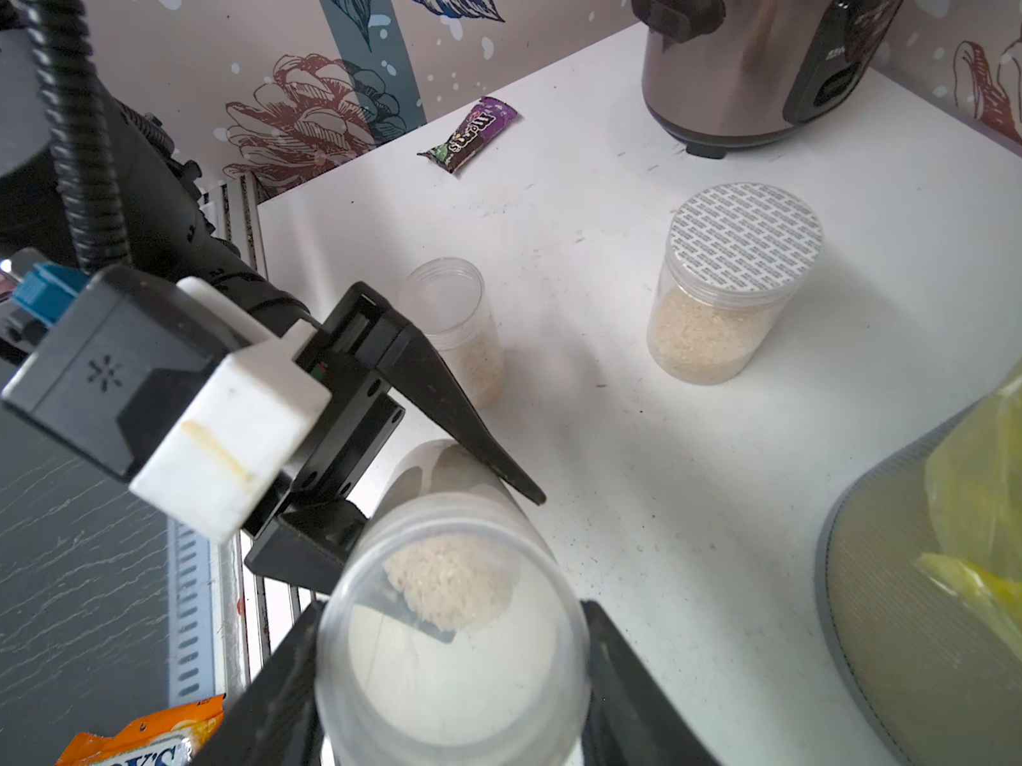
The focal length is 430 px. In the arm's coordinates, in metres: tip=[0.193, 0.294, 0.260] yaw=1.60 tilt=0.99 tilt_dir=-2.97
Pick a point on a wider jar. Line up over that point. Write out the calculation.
Wider jar: pixel (744, 243)
Spot straight below the gripper: (527, 634)
Error right in the picture ≈ 0.157 m
Error up in the picture ≈ 0.197 m
Picture right, in the arm's axes = (cos(yaw), sin(yaw)) = (cos(1.60), sin(1.60)) = (-0.029, 1.000)
Picture up, in the arm's axes = (-sin(yaw), cos(yaw)) = (-1.000, -0.029)
Move = error right × picture right + error up × picture up = 0.157 × (-0.029, 1.000) + 0.197 × (-1.000, -0.029) = (-0.202, 0.151) m
Goal = tip + move = (0.193, 0.294) + (-0.202, 0.151) = (-0.009, 0.445) m
Distance to move = √((-0.202)² + 0.151²) = 0.252 m
Lined up before the move (within 0.02 m)? 0.252 ≥ 0.02, so no
